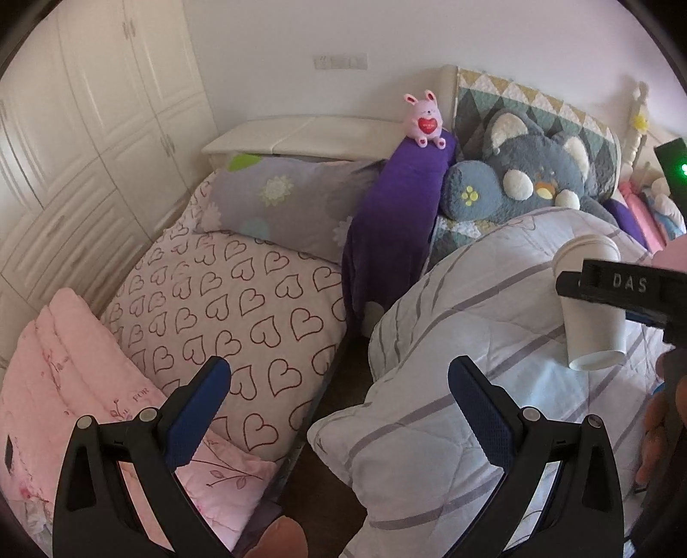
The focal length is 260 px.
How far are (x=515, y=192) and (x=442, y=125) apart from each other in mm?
334

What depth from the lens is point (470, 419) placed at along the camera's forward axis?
84mm

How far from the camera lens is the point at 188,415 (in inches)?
2.75

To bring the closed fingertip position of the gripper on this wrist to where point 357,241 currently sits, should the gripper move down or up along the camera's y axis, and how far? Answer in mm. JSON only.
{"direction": "up", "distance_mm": 112}

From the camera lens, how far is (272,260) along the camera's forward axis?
808mm

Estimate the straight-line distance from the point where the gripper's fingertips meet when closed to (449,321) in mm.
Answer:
101

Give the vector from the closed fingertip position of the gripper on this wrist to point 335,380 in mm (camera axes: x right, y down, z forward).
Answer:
(-7, 281, 686)

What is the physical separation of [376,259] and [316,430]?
0.340 meters

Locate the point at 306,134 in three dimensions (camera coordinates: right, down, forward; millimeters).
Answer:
(-134, -636, 1005)

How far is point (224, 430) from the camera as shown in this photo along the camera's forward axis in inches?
20.23

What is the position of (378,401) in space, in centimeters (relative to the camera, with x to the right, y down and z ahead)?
(3.2, 9.2, 18.9)

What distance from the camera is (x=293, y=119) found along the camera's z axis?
115.3 cm

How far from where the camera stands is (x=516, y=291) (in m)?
0.186

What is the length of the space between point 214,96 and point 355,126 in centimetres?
100.4

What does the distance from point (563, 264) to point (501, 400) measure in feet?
0.510

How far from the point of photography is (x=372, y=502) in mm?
133

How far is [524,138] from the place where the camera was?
0.548 meters

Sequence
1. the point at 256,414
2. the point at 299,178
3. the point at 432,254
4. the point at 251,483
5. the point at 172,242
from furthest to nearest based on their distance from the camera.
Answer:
the point at 172,242 → the point at 299,178 → the point at 432,254 → the point at 256,414 → the point at 251,483

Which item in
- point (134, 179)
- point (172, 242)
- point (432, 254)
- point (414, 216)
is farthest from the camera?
point (134, 179)

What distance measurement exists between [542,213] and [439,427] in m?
0.279

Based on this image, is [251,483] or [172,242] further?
[172,242]

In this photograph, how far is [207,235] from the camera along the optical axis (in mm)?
930

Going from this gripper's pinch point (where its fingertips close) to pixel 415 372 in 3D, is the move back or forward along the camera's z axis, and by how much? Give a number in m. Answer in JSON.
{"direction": "forward", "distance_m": 0.044}

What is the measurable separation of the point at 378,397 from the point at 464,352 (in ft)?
0.247

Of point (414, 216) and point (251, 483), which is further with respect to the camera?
point (414, 216)

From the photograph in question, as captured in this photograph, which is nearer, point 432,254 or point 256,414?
point 256,414

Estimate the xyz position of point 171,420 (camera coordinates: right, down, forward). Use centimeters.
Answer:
(-5.2, 4.3, 6.2)
